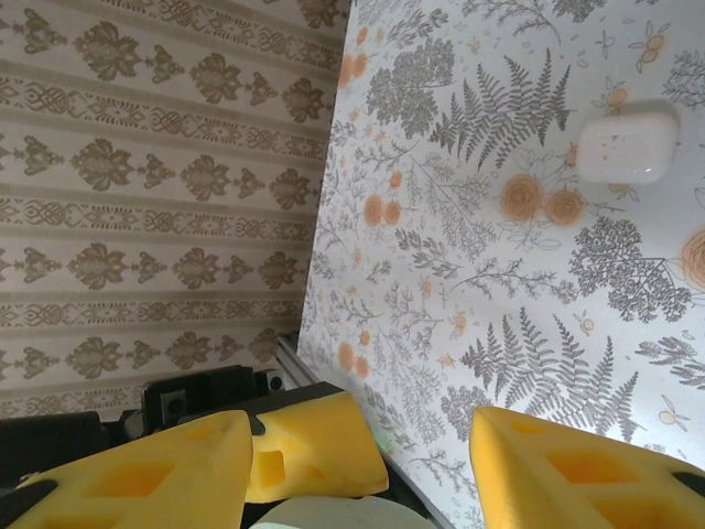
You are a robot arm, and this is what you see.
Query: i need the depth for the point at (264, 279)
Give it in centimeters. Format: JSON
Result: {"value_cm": 73.8}
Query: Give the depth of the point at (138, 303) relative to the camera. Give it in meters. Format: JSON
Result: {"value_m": 0.642}
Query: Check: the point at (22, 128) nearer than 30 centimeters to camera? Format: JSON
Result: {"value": false}
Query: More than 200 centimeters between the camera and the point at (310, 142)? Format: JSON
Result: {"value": false}
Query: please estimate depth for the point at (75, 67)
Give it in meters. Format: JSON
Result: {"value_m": 0.524}
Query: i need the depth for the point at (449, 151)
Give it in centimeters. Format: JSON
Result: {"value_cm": 43.5}
